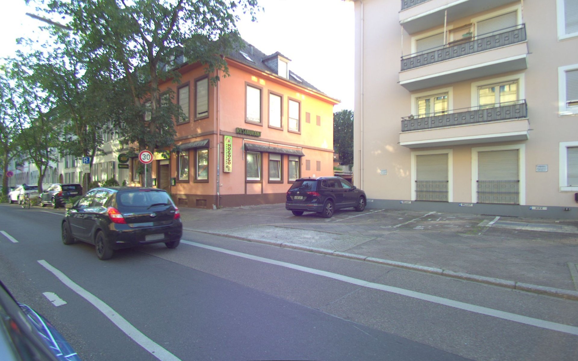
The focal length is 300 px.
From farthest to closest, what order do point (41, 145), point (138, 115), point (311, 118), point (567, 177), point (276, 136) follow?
point (41, 145) > point (311, 118) > point (276, 136) > point (138, 115) > point (567, 177)

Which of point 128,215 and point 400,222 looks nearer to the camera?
point 128,215

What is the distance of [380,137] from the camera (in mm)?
15189

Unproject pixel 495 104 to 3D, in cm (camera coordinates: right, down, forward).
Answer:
(852, -296, 1216)

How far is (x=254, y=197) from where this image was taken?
61.3 feet

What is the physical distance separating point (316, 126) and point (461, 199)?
522 inches

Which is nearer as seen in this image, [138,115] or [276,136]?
[138,115]

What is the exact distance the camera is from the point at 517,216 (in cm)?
1129

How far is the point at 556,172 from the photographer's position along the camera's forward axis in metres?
10.8

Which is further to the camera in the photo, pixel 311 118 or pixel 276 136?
pixel 311 118

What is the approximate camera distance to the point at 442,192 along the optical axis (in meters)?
13.3

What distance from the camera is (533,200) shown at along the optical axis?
441 inches

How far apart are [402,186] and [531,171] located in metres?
4.81

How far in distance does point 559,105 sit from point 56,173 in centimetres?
5014

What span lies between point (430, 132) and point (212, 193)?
36.4ft

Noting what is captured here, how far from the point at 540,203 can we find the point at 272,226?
9934mm

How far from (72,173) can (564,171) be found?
41470 millimetres

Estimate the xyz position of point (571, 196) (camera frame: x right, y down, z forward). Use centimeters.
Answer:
(1009, 58, 1057)

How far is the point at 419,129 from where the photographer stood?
1273cm

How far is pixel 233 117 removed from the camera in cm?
1749

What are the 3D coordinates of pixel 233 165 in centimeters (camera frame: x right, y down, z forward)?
(-297, -76, 1751)

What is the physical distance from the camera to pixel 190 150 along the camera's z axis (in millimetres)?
17950

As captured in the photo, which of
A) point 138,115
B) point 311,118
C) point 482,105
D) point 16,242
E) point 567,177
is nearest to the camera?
point 16,242
